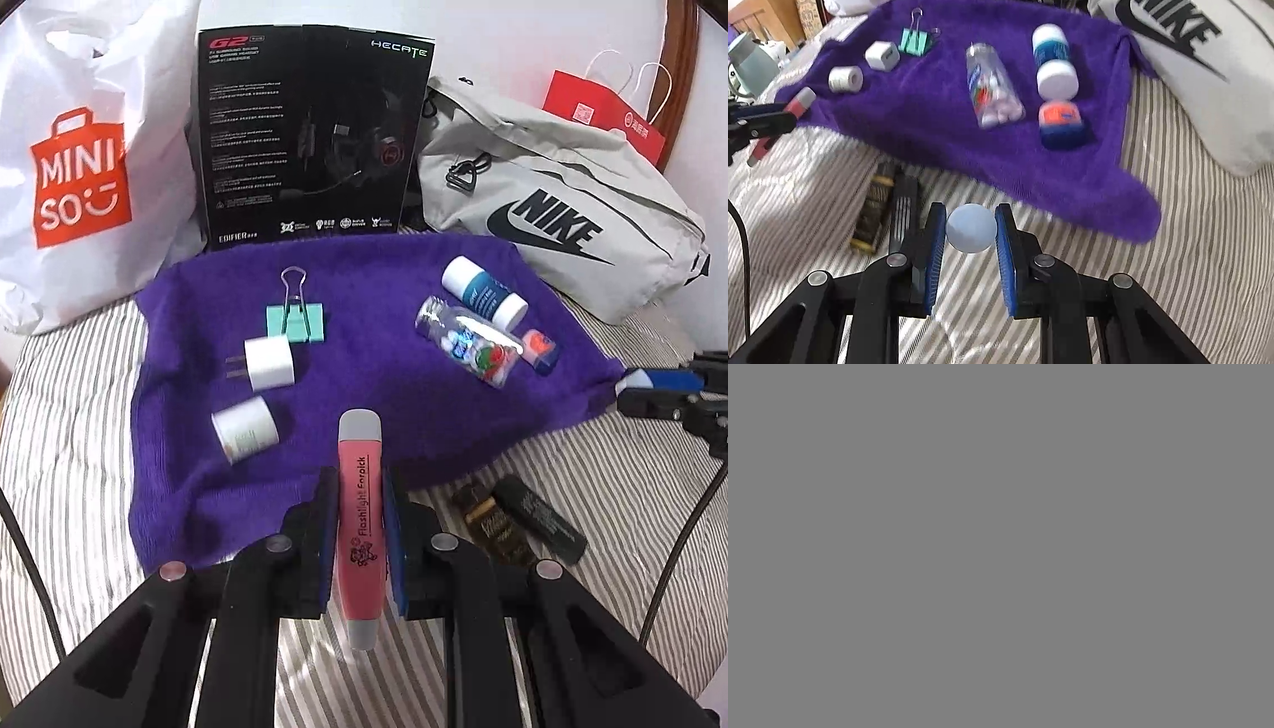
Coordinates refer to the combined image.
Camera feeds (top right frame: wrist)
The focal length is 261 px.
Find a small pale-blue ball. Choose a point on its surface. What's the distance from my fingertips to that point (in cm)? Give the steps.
Where the fingertips would meet: pixel (972, 216), depth ≈ 12.9 cm
Small pale-blue ball: pixel (972, 228), depth ≈ 10.1 cm
Forward = object depth - fingertip depth = 10.1 - 12.9 = -2.8 cm
Right of the fingertips ≈ 0.0 cm
Down from the fingertips ≈ -0.3 cm
Total distance = √(forward² + right² + down²) = √((-2.8)² + 0.0² + (-0.3)²) = 2.8 cm
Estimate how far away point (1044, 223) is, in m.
0.168
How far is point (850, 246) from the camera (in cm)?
17.9
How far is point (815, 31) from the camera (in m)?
0.682
